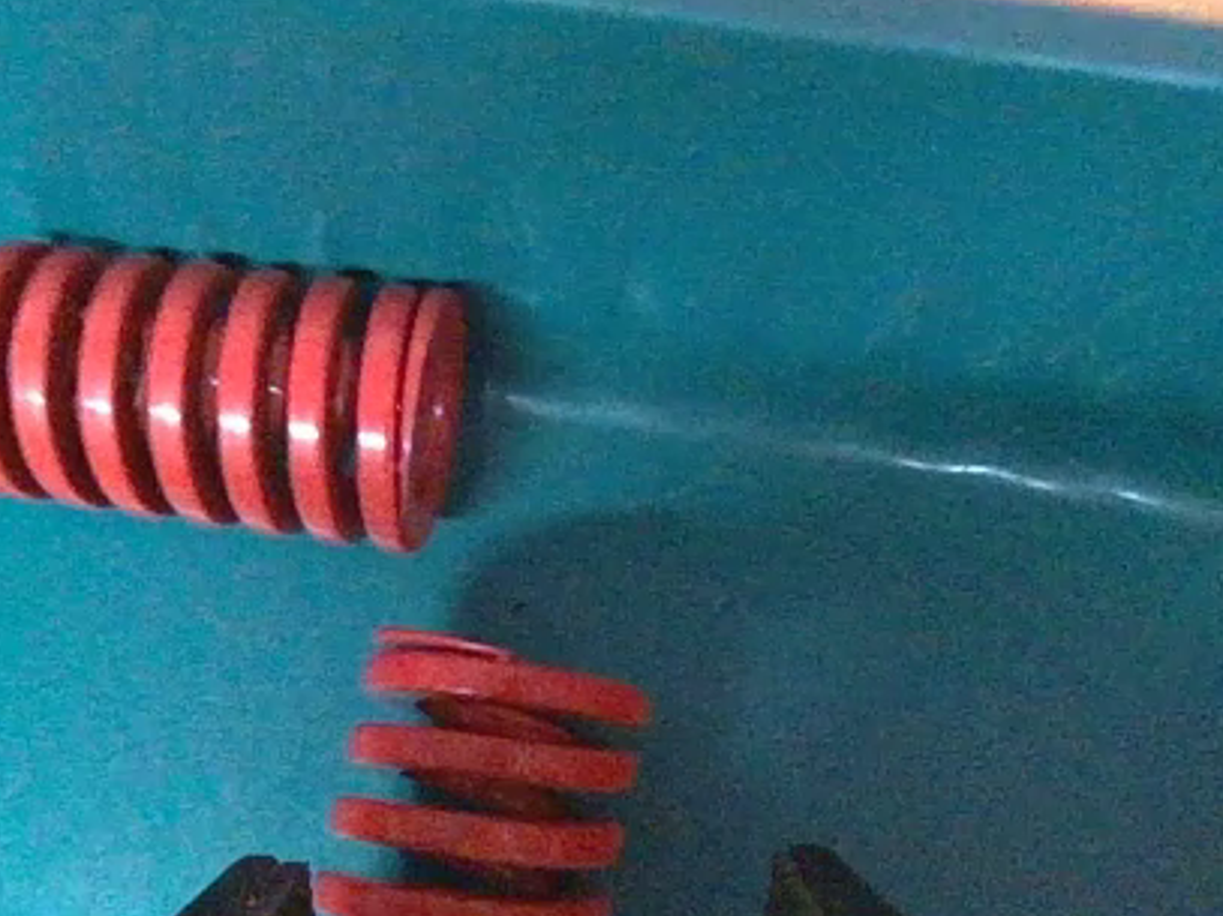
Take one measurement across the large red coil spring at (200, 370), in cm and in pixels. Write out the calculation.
Actual size ≈ 2.7 cm
Endpoints: (183, 513), (214, 260)
Size in pixels = √((214 - 183)² + (513 - 260)²) = 255 px
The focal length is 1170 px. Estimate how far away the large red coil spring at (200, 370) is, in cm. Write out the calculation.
Distance from the camera = focal length · actual size / size in pixels = 1170 · 2.7 / 255 = 12.4 cm
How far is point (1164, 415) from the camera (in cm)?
12.8
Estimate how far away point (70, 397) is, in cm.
12.2
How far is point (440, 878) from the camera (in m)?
0.11
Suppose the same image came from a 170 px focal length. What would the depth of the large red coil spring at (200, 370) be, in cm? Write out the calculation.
Distance from the camera = focal length · actual size / size in pixels = 170 · 2.7 / 255 = 1.8 cm
